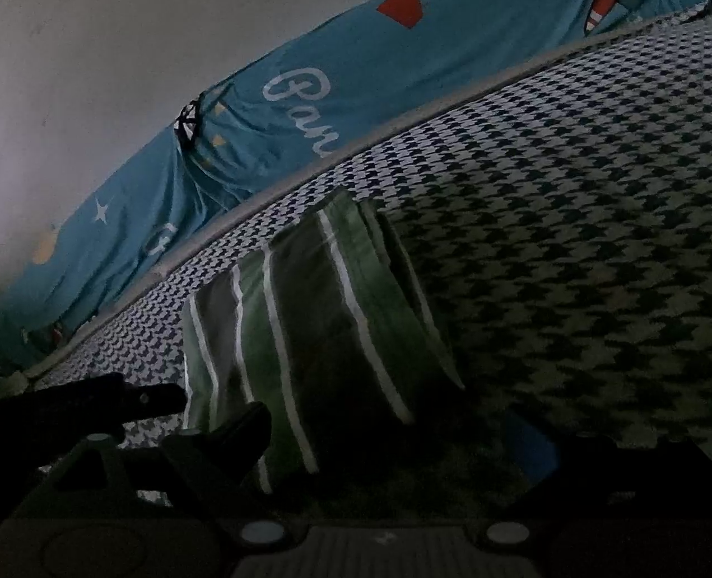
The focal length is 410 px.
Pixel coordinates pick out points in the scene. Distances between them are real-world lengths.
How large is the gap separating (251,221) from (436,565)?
1.610ft

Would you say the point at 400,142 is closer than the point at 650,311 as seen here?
No

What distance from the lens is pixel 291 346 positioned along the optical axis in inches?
8.88

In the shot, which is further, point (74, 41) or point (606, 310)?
point (74, 41)

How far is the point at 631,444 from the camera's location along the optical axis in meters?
0.12

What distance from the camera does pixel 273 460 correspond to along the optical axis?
0.602ft

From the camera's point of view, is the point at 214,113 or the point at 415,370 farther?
the point at 214,113

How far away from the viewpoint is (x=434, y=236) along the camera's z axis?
0.29 m

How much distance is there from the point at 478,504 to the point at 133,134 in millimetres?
689

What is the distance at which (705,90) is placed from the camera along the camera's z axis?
234 mm

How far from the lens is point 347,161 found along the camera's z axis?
483 mm

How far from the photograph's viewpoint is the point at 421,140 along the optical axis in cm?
41.5

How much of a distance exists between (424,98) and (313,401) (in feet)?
1.39

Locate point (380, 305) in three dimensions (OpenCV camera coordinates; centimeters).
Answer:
(1.2, 0.8, 20.4)

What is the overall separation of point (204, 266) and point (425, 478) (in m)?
0.40

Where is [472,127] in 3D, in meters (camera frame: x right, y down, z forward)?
(0.112, -0.160, 0.379)

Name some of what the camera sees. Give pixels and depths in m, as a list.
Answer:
- wall (73, 64): 0.498 m

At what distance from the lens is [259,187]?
53.3 centimetres
